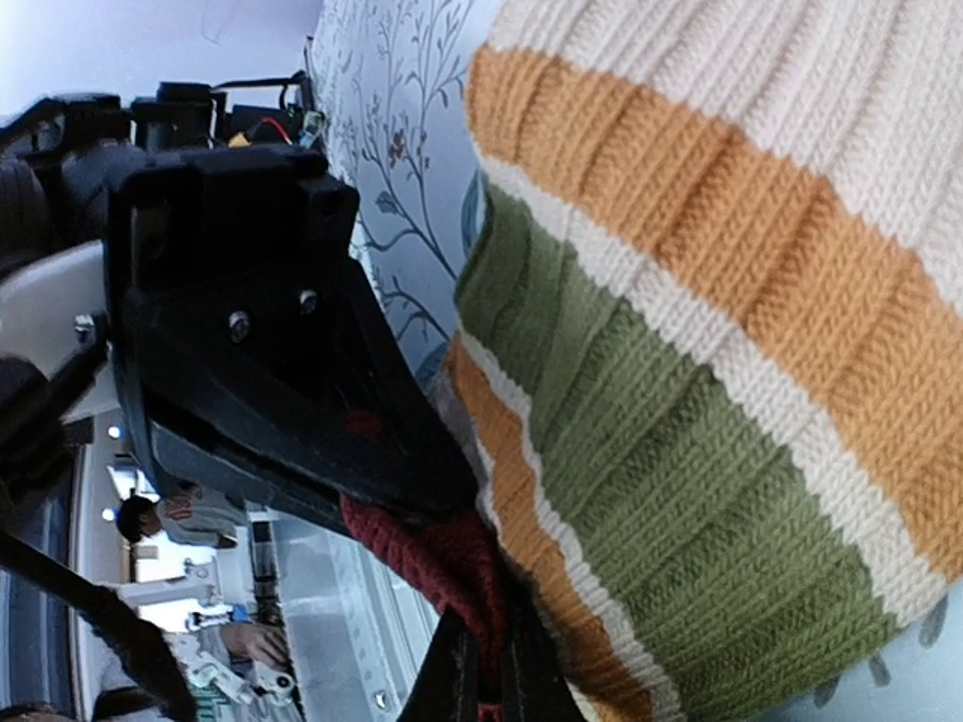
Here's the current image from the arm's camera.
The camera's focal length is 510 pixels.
Question: What planar move lines the claw up with the maroon cuff at pixel x=438, y=558, no forward motion in inches?
Answer: Left: 0.4 inches and up: 0.7 inches.

